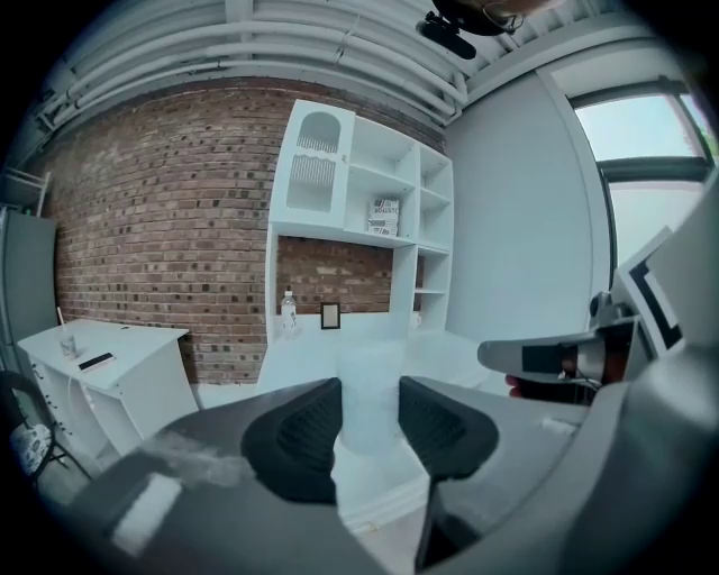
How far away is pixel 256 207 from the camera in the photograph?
30.86 inches

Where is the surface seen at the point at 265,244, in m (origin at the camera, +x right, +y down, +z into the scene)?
(-0.531, -0.242, 0.833)

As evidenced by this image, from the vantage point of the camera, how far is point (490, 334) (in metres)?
0.95

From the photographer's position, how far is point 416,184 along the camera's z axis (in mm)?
806

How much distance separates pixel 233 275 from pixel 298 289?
369mm

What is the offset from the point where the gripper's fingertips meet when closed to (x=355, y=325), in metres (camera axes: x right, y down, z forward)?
(-0.054, 0.165, 0.885)

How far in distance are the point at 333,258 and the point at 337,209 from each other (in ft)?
1.20

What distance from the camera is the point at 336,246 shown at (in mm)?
977

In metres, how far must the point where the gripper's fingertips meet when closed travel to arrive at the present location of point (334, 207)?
0.67

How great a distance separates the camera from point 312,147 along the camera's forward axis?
0.58 metres

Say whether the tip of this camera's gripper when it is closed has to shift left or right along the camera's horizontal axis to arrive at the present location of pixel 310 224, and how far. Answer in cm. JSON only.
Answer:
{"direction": "left", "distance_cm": 21.3}

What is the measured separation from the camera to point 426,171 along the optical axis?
3.327 ft

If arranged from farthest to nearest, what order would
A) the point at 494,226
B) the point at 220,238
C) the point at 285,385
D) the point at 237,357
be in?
the point at 494,226, the point at 237,357, the point at 220,238, the point at 285,385

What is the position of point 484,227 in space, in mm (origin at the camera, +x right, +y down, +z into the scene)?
(841, -425, 990)

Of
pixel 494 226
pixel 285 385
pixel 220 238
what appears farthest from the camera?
pixel 494 226

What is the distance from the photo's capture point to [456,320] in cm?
120.7

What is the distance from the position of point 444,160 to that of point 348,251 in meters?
0.86

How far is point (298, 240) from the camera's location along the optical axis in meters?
0.89

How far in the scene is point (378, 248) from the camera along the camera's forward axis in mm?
1083

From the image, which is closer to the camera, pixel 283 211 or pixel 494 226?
pixel 283 211

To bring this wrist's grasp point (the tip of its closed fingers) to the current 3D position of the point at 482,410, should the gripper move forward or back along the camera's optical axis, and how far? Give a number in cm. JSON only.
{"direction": "back", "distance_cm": 5.9}

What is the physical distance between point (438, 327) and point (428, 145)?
4.855ft

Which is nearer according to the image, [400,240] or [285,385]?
[285,385]

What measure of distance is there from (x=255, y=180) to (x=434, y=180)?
44.46 inches

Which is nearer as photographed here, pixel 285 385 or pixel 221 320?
pixel 285 385

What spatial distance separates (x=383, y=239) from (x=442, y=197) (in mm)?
469

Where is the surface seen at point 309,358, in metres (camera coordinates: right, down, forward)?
(-0.197, 0.259, 0.581)
